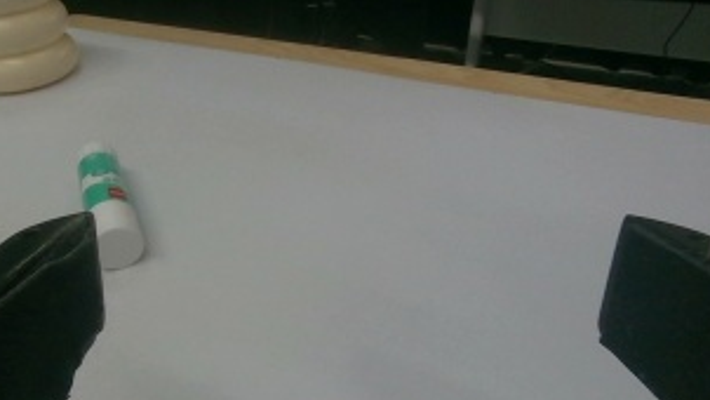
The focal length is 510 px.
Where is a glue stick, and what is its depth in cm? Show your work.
Pixel: (102, 187)
Endpoints: (88, 210), (128, 199)
Size in the image = sqrt((128 - 88)^2 + (210 - 199)^2) = 41 px
Real size ≈ 2.0 cm
Distance from the camera = focal length * real size / size in the image = 510 * 2.0 / 41 = 24.9 cm
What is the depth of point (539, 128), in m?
0.355
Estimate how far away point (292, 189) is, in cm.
30.6
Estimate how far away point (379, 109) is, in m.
0.389
